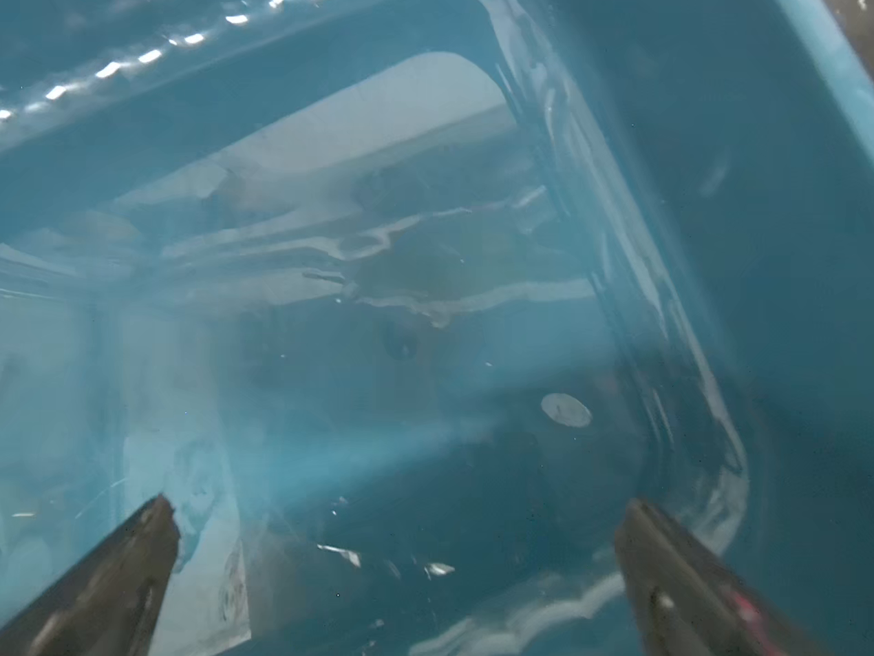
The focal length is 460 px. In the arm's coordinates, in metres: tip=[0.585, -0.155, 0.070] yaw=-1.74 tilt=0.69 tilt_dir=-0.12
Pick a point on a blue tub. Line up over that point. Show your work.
Blue tub: at (382, 204)
Spot straight below the gripper: (410, 471)
Gap right in the image ≈ -0.009 m
Gap up in the image ≈ 0.082 m
Image right, in the arm's axes = (cos(yaw), sin(yaw)) = (cos(-1.74), sin(-1.74)) = (-0.168, -0.986)
Image up, in the arm's axes = (-sin(yaw), cos(yaw)) = (0.986, -0.168)
Move = gap right × image right + gap up × image up = -0.009 × (-0.168, -0.986) + 0.082 × (0.986, -0.168) = (0.082, -0.005) m
New position = tip + move = (0.585, -0.155) + (0.082, -0.005) = (0.667, -0.160) m
Distance to move = √(0.082² + (-0.005)²) = 0.082 m
Lined up before the move (within 0.02 m)? 0.082 ≥ 0.02, so no
